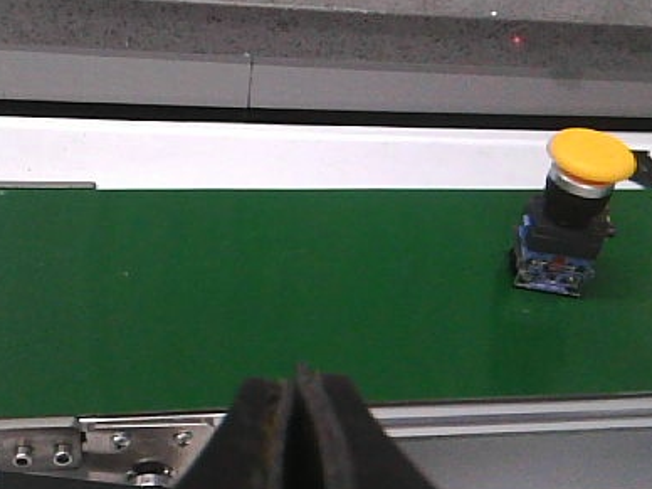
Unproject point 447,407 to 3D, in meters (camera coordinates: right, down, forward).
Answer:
(0.051, 0.068, 0.347)

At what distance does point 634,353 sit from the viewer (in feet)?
1.251

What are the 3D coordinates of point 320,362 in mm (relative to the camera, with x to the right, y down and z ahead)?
(-3, 50, 353)

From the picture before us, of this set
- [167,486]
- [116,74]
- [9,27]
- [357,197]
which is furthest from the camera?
[116,74]

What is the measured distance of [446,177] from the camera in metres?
0.599

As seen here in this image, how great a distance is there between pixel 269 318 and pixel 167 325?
0.150ft

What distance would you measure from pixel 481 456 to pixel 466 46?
1.036 feet

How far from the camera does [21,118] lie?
58.9 cm

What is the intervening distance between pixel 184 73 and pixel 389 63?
0.492 feet

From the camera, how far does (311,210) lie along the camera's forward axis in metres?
0.435

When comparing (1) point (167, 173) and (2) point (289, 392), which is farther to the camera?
(1) point (167, 173)

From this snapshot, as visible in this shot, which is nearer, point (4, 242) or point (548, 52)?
point (4, 242)

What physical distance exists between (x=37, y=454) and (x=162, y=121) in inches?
13.49

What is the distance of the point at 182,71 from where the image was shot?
0.593 meters

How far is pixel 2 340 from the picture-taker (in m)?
0.339

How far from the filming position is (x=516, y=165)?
0.622 m

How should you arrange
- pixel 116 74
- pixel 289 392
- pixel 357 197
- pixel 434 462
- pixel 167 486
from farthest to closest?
1. pixel 116 74
2. pixel 357 197
3. pixel 434 462
4. pixel 167 486
5. pixel 289 392

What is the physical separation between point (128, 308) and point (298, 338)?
0.077 metres

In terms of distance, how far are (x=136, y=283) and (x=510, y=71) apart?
36.6cm

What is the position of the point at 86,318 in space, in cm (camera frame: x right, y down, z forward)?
(-10.4, 3.2, 35.5)

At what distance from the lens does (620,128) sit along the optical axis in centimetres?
68.8

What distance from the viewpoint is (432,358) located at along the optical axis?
363mm

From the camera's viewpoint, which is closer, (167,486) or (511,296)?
(167,486)
